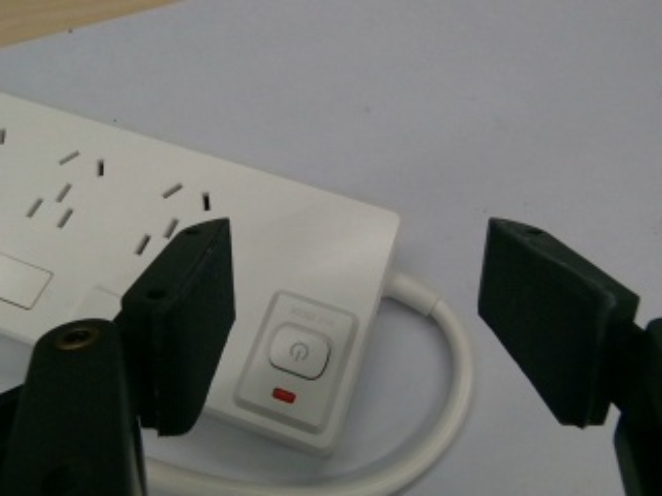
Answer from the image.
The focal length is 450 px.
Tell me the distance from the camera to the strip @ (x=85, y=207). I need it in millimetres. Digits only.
162
